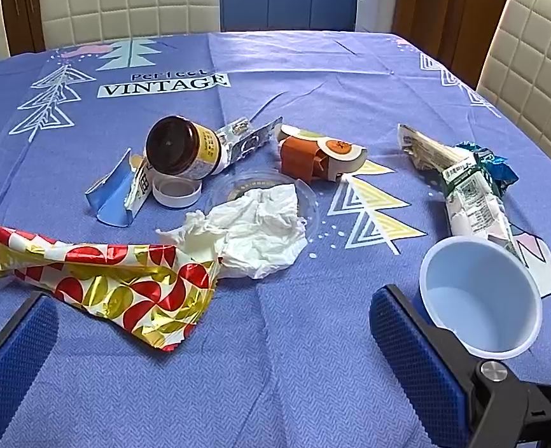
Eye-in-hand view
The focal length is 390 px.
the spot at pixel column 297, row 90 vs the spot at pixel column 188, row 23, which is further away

The spot at pixel column 188, row 23 is the more distant one.

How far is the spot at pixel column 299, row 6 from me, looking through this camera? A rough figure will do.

Estimated at 281 cm.

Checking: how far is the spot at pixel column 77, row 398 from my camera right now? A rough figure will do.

18 cm.

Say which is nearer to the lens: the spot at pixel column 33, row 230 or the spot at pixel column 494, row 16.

It's the spot at pixel column 33, row 230.

